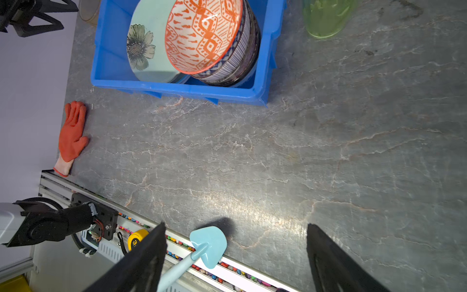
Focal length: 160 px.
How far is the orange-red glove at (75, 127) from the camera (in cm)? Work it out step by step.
Real span ≈ 22.2 cm
Edge pixels: (67, 175), (80, 101)
Span in pixels = √((80 − 67)² + (175 − 101)²) = 75 px
Distance = focal length × real span ÷ span in pixels = 160 × 22.2 ÷ 75 = 47.4 cm
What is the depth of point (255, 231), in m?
0.290
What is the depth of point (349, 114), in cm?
24.8
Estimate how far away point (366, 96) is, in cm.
24.1
